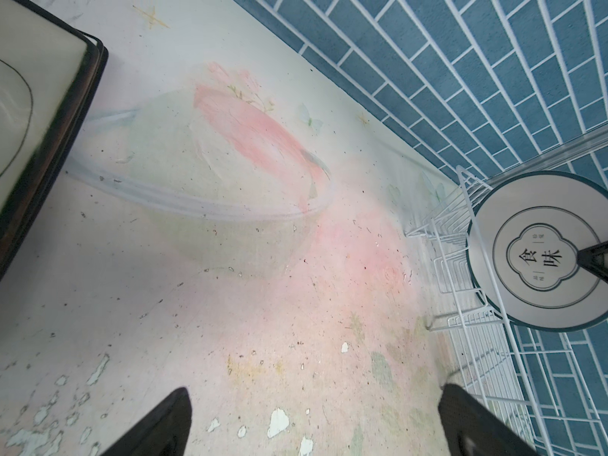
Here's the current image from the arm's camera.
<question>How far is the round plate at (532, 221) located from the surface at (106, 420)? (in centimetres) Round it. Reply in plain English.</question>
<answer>A string stretched from the round plate at (532, 221) to the surface at (106, 420) would measure 45 cm.</answer>
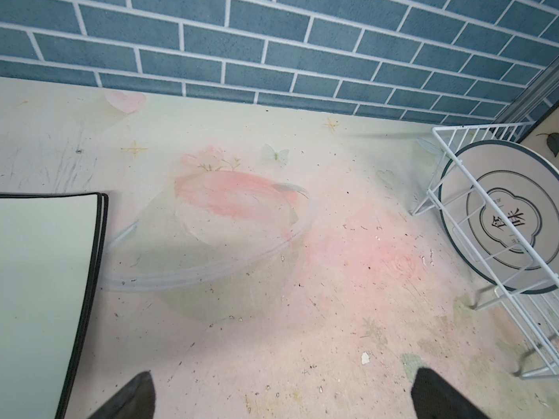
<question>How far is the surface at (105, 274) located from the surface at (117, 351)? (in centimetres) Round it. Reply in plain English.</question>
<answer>A string stretched from the surface at (105, 274) to the surface at (117, 351) would measure 7 cm.</answer>
